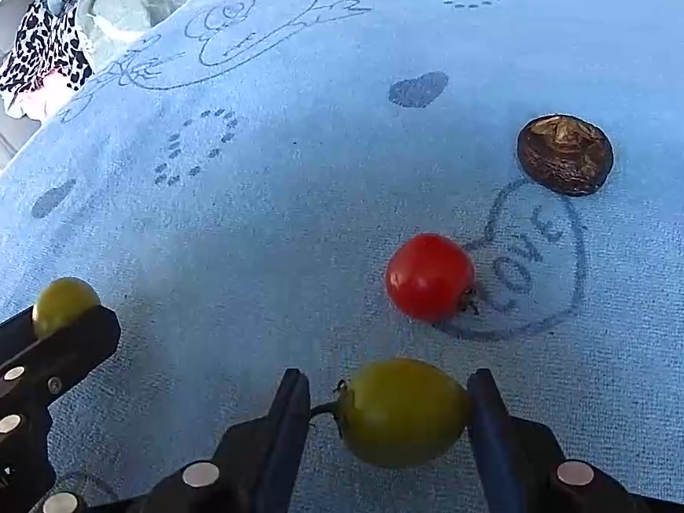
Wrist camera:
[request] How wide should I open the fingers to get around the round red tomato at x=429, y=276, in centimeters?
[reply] I'd put it at 3 centimeters.
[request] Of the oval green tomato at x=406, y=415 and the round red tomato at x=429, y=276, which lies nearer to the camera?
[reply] Closer: the oval green tomato
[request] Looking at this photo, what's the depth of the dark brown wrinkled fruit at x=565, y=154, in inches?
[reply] I'd say 7 inches.
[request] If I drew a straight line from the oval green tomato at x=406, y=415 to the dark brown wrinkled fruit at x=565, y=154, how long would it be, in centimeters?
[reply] About 13 centimeters.
